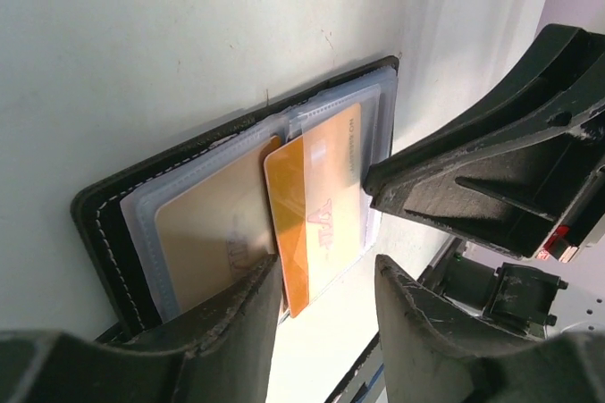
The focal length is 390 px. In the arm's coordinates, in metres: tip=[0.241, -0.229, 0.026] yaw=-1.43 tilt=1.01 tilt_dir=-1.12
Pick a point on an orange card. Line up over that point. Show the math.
Orange card: pixel (312, 169)
Spot straight below the gripper: (292, 247)
Gap right in the picture ≈ 0.014 m
Gap up in the picture ≈ 0.030 m
Picture right, in the arm's axes = (cos(yaw), sin(yaw)) = (cos(-1.43), sin(-1.43)) = (0.140, -0.990)
Picture up, in the arm's axes = (-sin(yaw), cos(yaw)) = (0.990, 0.140)
Move = gap right × picture right + gap up × picture up = 0.014 × (0.140, -0.990) + 0.030 × (0.990, 0.140) = (0.032, -0.010) m
New position = tip + move = (0.241, -0.229) + (0.032, -0.010) = (0.273, -0.239) m
Length of the move = √(0.032² + (-0.010)²) = 0.034 m
Already lined up (within 0.02 m)? 0.034 ≥ 0.02, so no
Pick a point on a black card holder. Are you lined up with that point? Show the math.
Black card holder: pixel (96, 210)
Spot straight below the gripper: (292, 247)
Gap right in the picture ≈ -0.062 m
Gap up in the picture ≈ 0.053 m
Picture right, in the arm's axes = (cos(yaw), sin(yaw)) = (cos(-1.43), sin(-1.43)) = (0.140, -0.990)
Picture up, in the arm's axes = (-sin(yaw), cos(yaw)) = (0.990, 0.140)
Move = gap right × picture right + gap up × picture up = -0.062 × (0.140, -0.990) + 0.053 × (0.990, 0.140) = (0.044, 0.069) m
New position = tip + move = (0.241, -0.229) + (0.044, 0.069) = (0.285, -0.160) m
Length of the move = √(0.044² + 0.069²) = 0.082 m
Lined up (within 0.02 m)? 0.082 ≥ 0.02, so no
